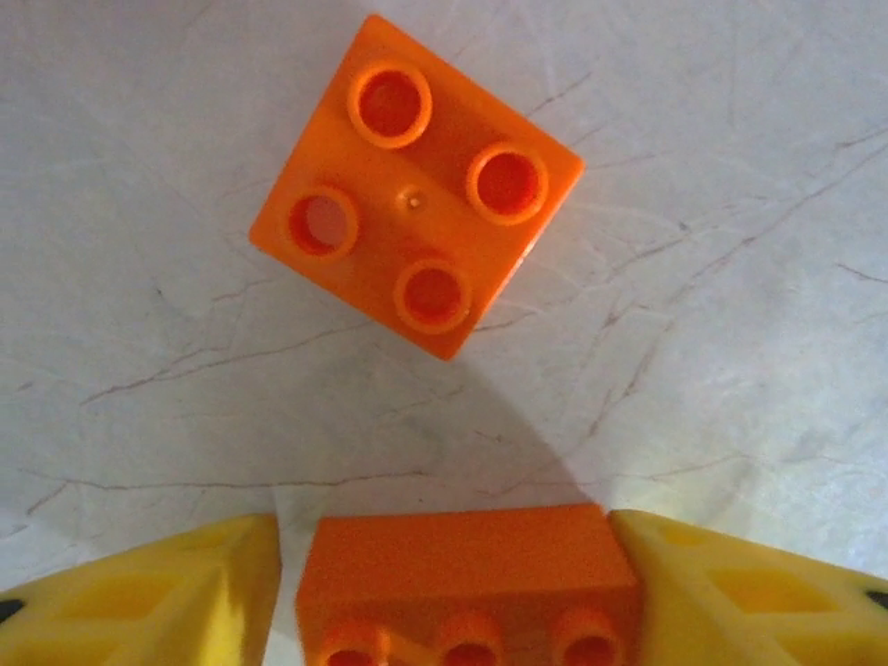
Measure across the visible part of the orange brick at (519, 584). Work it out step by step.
True size ≈ 4.7 cm
Opposite edges: (300, 584), (640, 584)
Size in the image = 640 − 300 = 340 px
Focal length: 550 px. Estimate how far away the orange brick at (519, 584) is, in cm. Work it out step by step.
Distance from the camera = focal length × true size / size in the image = 550 × 4.7 / 340 = 7.6 cm
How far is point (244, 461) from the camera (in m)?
0.089
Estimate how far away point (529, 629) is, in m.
0.073
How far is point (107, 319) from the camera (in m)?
0.082
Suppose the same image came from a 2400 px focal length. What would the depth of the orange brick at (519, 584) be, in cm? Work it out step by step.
Distance from the camera = focal length × true size / size in the image = 2400 × 4.7 / 340 = 33.2 cm
